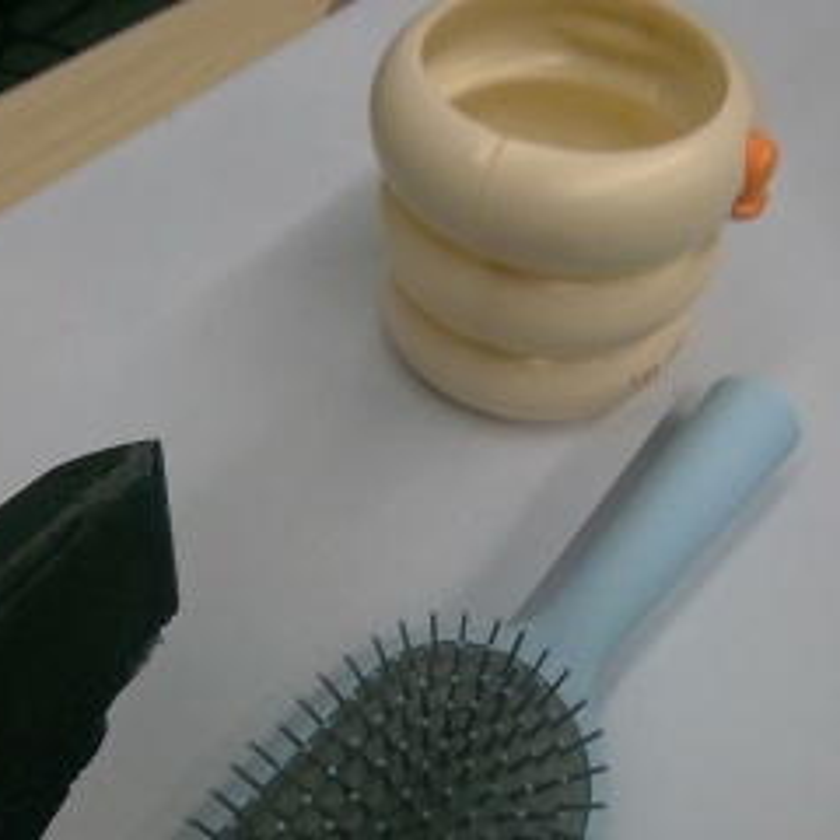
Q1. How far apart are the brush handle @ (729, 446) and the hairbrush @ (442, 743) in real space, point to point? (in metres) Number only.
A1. 0.115

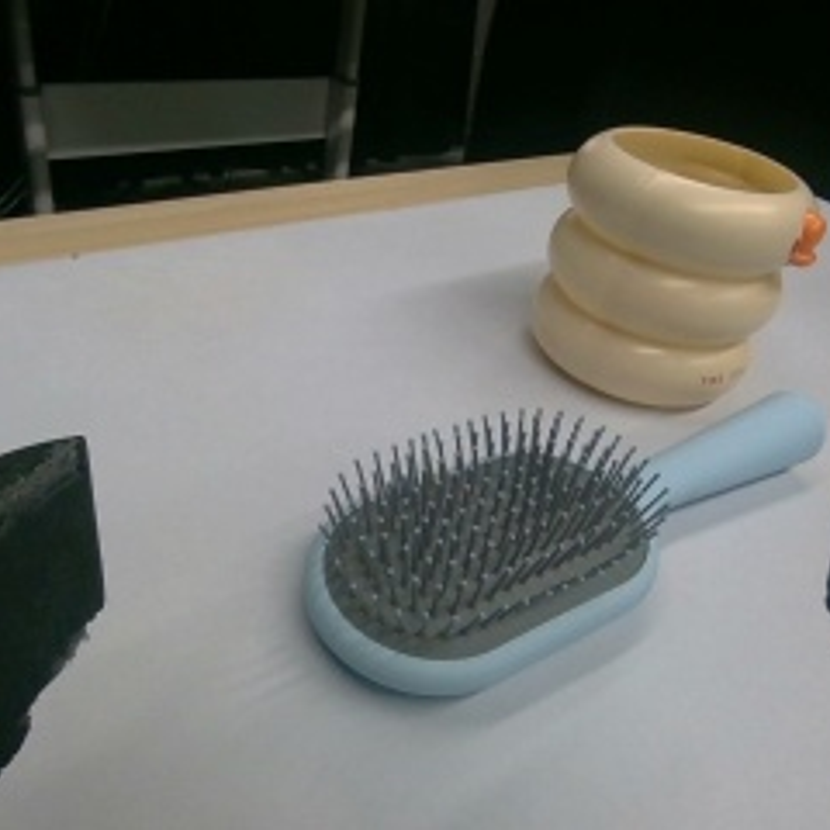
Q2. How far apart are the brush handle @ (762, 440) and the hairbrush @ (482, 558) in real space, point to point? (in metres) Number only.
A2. 0.148

